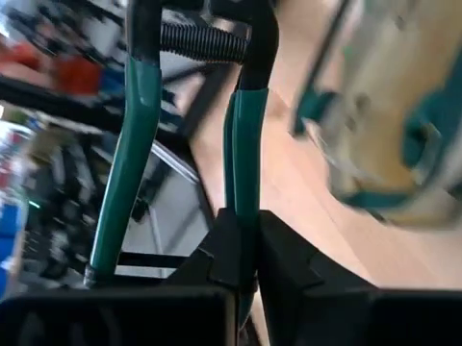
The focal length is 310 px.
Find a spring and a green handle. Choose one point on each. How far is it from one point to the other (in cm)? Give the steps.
Spring: pixel (205, 43), depth ≈ 9.1 cm
Green handle: pixel (142, 77), depth ≈ 8.9 cm
Difference in the image plane ≈ 2.0 cm
Depth difference = 9.1 - 8.9 = 0.2 cm
Straight-line distance = sqrt(difference in the image plane^2 + depth difference^2) = sqrt(2.0^2 + 0.2^2) = 2.0 cm
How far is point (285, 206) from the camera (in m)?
0.431
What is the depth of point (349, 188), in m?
0.189
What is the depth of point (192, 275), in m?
0.063
